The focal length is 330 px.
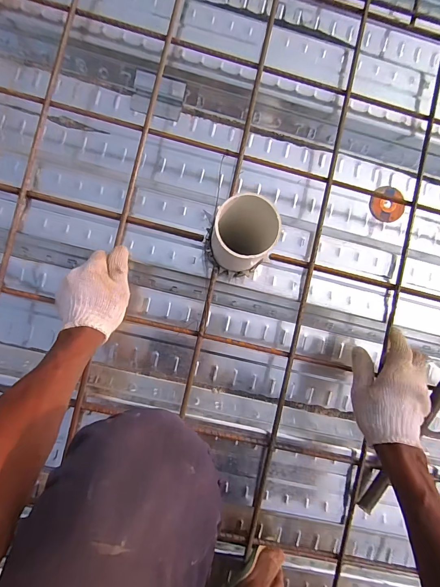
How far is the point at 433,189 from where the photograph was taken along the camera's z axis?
614 millimetres

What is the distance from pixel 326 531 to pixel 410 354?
0.356 metres

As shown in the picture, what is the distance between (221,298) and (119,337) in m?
0.181

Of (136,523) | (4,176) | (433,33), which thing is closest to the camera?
(136,523)

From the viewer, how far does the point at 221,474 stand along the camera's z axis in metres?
0.508

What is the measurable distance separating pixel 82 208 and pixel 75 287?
0.132 metres

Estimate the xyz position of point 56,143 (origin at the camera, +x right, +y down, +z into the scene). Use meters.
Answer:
(-0.269, -0.246, 0.536)

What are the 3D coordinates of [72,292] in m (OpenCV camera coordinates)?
(-0.199, -0.002, 0.441)

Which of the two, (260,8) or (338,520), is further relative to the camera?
(260,8)

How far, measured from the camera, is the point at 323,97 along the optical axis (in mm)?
550

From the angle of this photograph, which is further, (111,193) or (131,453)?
(111,193)

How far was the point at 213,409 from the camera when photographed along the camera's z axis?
20.75 inches

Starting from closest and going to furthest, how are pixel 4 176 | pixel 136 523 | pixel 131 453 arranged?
1. pixel 136 523
2. pixel 131 453
3. pixel 4 176

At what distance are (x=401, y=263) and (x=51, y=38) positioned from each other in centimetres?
67.9

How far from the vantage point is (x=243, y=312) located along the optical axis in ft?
1.838

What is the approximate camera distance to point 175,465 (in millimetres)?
226

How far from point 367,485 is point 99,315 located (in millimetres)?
479

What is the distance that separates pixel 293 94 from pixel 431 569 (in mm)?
664

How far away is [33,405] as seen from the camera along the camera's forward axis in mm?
318

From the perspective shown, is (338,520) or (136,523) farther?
(338,520)

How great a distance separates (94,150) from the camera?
551 millimetres

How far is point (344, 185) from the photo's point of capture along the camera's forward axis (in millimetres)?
593

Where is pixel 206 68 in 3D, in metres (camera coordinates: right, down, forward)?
(-0.023, -0.372, 0.541)
